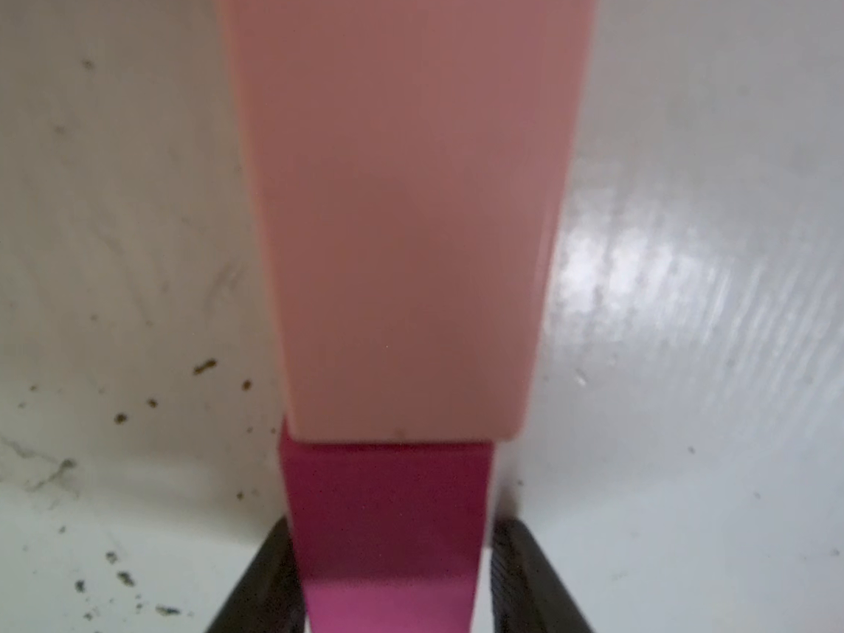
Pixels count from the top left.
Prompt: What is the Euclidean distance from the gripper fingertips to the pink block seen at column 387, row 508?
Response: 3.2 cm

